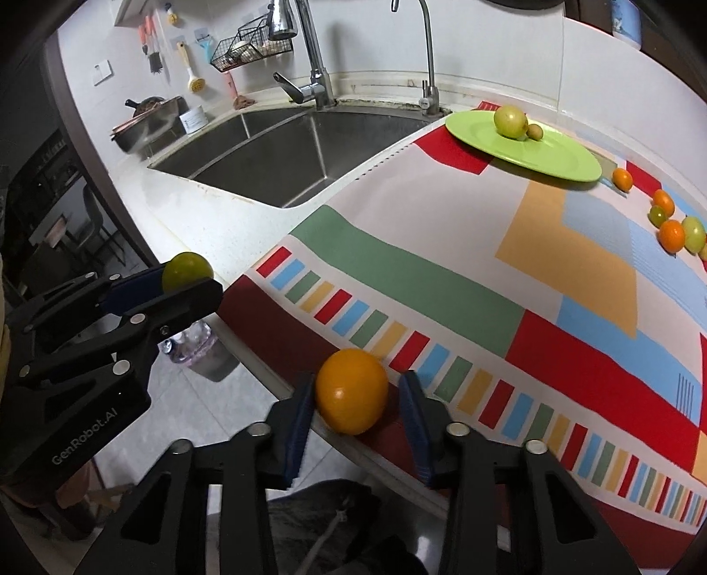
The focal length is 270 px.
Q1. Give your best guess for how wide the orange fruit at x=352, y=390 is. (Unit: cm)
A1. 3.0

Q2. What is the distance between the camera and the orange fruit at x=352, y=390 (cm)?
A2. 10.3

